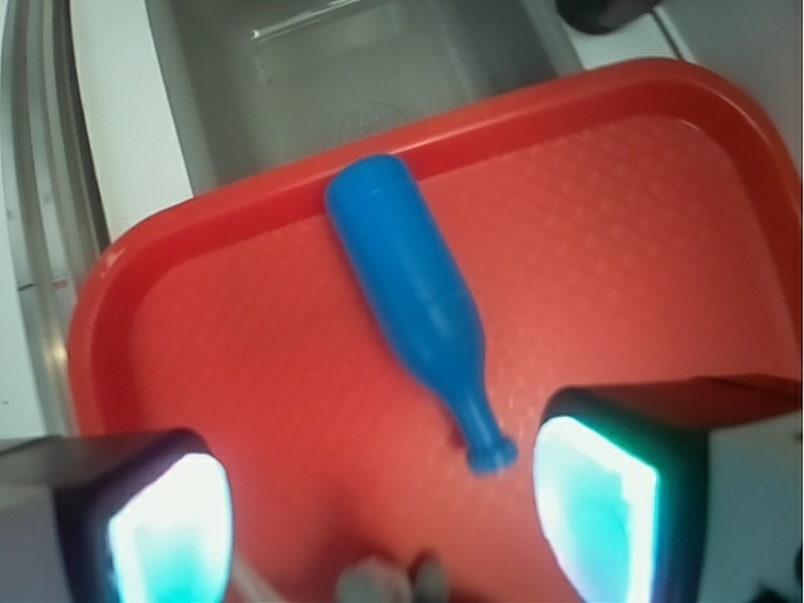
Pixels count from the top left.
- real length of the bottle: 11.3 centimeters
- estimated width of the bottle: 3.2 centimeters
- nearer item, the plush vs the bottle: the plush
